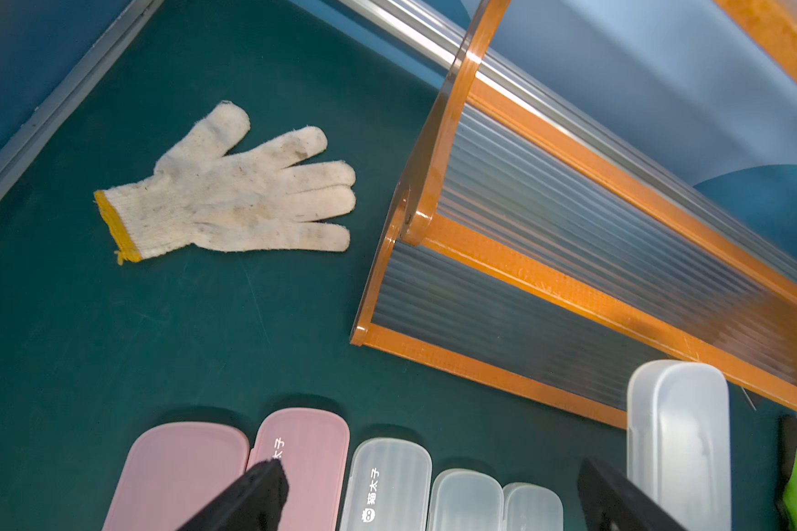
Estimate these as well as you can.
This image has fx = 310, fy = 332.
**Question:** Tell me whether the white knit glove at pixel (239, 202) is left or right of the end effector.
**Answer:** Easy: left.

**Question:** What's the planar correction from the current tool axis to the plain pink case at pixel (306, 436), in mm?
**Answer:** Aligning the claw with the plain pink case at pixel (306, 436) in the end effector's frame takes 105 mm to the left and 129 mm down.

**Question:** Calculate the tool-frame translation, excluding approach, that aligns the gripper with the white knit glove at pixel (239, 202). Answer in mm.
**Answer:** Move the gripper 178 mm to the left and 28 mm up.

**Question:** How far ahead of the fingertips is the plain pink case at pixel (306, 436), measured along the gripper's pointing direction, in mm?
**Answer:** Estimated 115 mm.

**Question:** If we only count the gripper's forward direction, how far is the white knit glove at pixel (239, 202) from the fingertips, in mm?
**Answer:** It's 225 mm.

